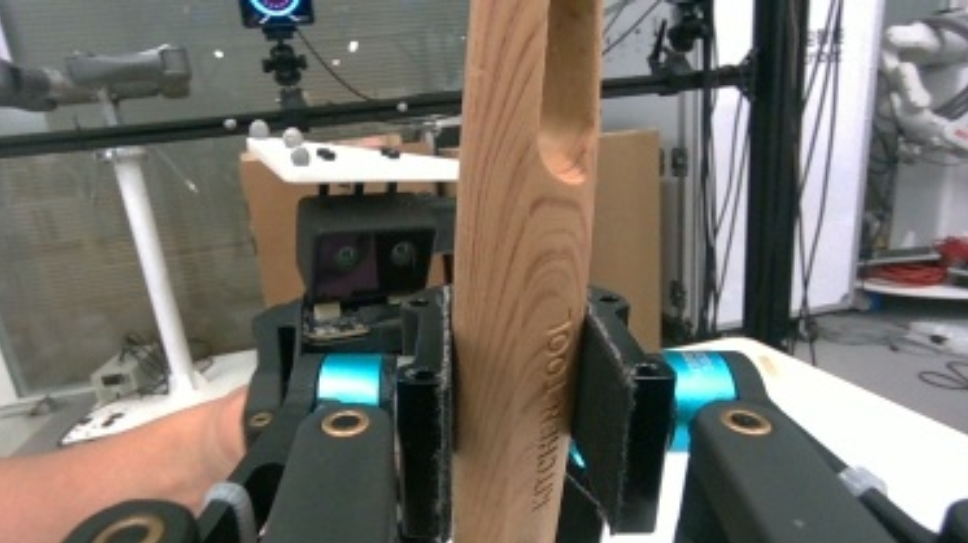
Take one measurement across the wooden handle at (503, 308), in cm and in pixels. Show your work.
Actual size: about 2.1 cm
Endpoints: (454, 305), (581, 313)
Apparent size = sqrt((581 - 454)^2 + (313 - 305)^2) = 127 px
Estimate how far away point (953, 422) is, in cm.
167.5
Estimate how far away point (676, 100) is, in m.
2.06
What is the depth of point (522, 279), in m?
0.09
